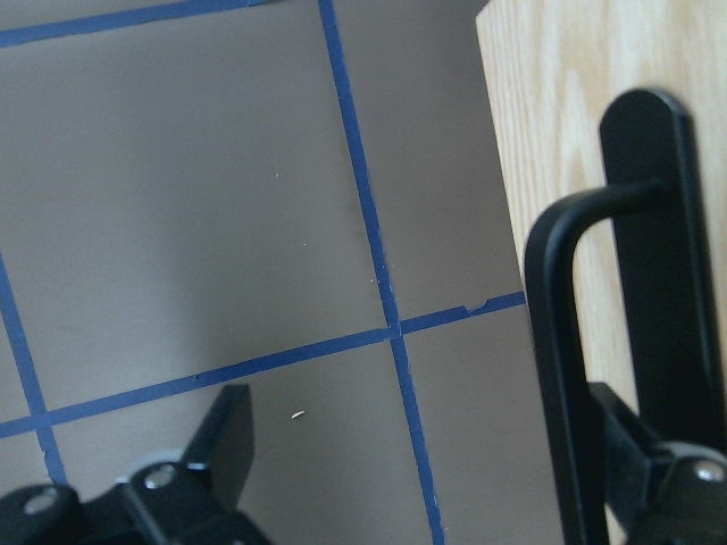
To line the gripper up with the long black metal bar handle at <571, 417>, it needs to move 3.8 centimetres to the right.
